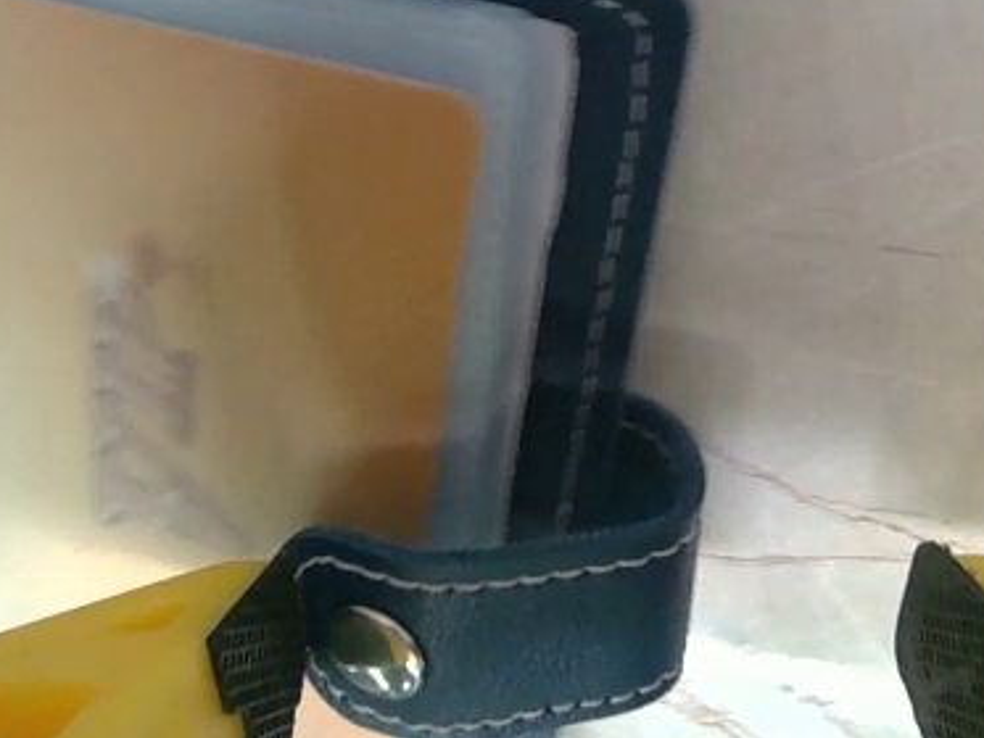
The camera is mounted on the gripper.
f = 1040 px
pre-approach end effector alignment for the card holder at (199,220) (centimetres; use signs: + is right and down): [-3.4, -3.5]
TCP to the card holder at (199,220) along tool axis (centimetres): 0.9
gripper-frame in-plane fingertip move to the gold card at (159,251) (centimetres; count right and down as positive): [-3.8, -3.1]
